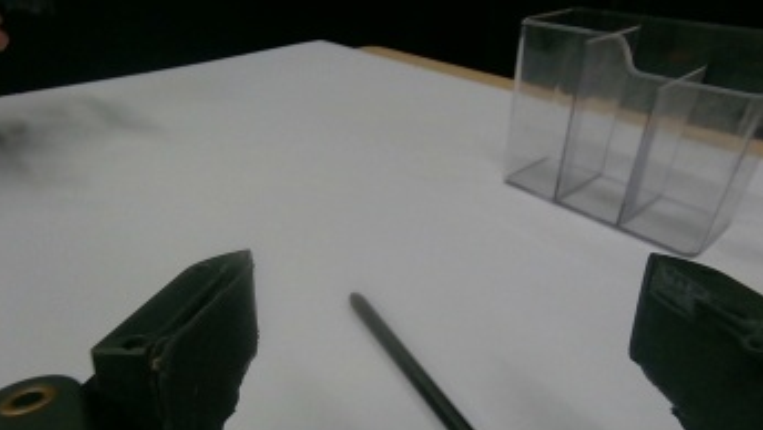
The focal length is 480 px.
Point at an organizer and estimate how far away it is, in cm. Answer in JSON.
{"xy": [650, 105], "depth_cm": 23.6}
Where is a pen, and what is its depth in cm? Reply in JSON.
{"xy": [440, 406], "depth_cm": 17.5}
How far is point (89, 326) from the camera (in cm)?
21.4
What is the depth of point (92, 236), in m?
0.275
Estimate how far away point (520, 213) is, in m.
0.293
